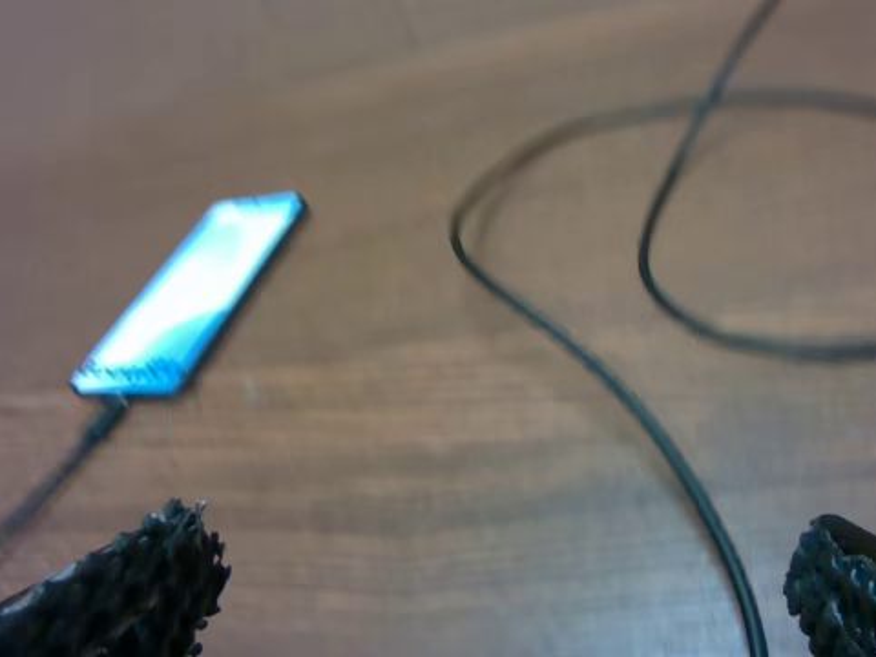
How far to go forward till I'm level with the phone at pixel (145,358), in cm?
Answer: around 20.5 centimeters
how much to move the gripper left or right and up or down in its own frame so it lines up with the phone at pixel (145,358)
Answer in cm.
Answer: left: 20.1 centimeters, then down: 7.5 centimeters
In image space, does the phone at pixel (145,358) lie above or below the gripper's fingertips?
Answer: above
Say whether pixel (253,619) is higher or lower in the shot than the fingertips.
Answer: lower
